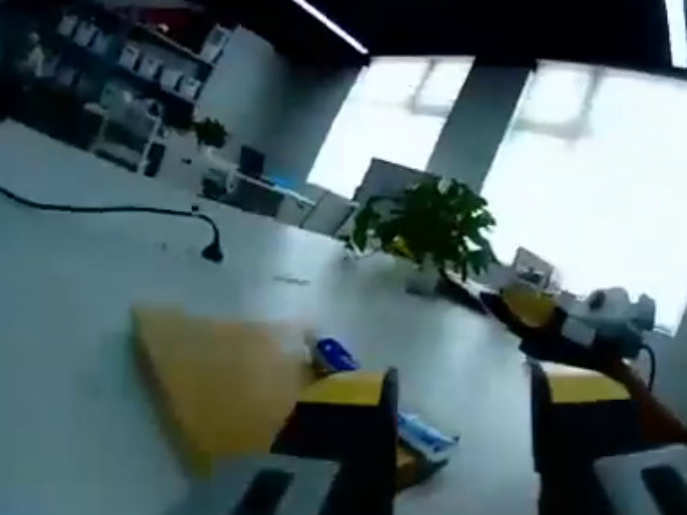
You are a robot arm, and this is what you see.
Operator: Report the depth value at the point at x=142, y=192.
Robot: 0.769 metres.
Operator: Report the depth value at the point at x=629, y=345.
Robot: 0.288 metres.
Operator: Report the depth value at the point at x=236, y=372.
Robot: 0.276 metres.
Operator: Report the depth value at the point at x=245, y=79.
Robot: 4.654 metres.
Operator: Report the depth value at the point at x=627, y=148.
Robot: 2.050 metres.
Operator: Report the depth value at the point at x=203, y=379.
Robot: 0.247 metres.
